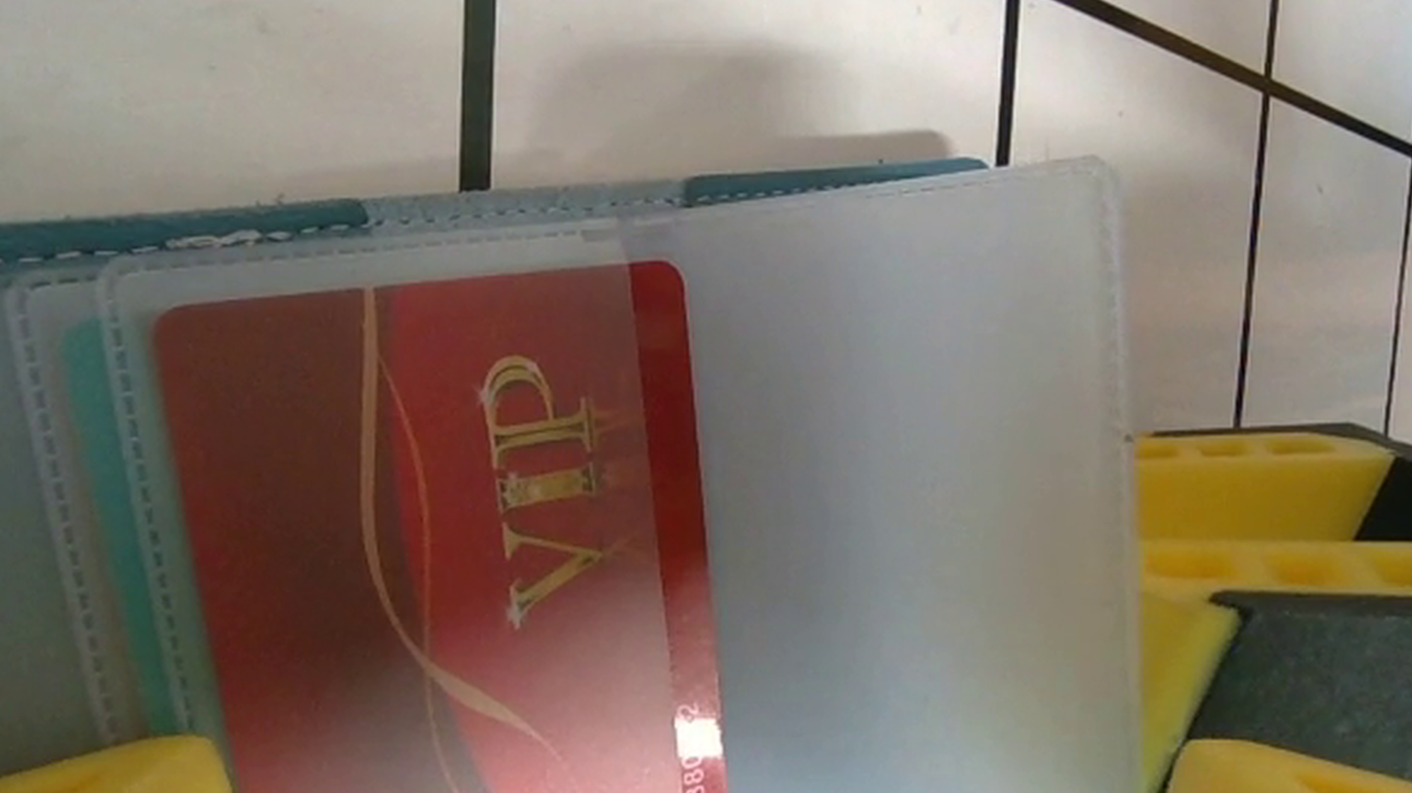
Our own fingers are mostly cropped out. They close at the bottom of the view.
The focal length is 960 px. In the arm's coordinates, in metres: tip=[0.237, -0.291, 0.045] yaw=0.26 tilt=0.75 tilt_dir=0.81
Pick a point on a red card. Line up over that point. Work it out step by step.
Red card: at (446, 646)
Spot straight below the gripper: (612, 734)
Offset right in the picture ≈ -0.018 m
Offset up in the picture ≈ 0.013 m
Picture right, in the arm's axes = (cos(yaw), sin(yaw)) = (cos(0.26), sin(0.26)) = (0.966, 0.257)
Picture up, in the arm's axes = (-sin(yaw), cos(yaw)) = (-0.257, 0.966)
Move = offset right * picture right + offset up * picture up = -0.018 * (0.966, 0.257) + 0.013 * (-0.257, 0.966) = (-0.021, 0.008) m
Goal = tip + move = (0.237, -0.291) + (-0.021, 0.008) = (0.216, -0.283) m
Length of the move = sqrt((-0.021)^2 + 0.008^2) = 0.022 m
Lined up to begin with (within 0.02 m)? 0.022 >= 0.02, so no
